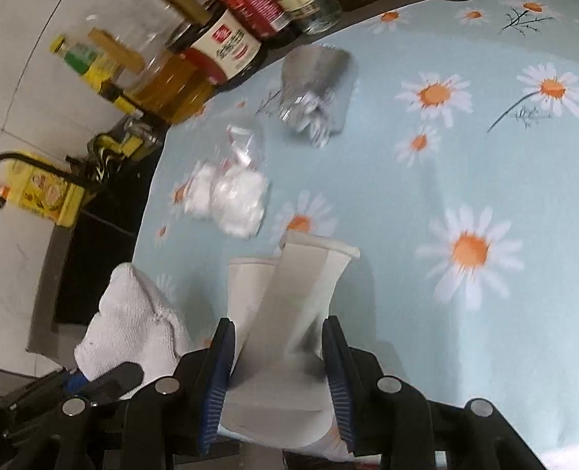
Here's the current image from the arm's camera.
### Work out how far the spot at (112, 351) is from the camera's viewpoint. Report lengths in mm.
It's about 153 millimeters away.

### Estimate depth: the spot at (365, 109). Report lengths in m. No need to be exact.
The camera is 0.26 meters from the spot at (365, 109).

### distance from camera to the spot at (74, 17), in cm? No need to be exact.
Approximately 34 centimeters.

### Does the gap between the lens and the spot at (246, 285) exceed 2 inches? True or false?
true

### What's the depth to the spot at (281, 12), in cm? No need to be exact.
34 centimeters from the camera.

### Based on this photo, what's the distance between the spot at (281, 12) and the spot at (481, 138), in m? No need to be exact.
It's about 0.31 meters.

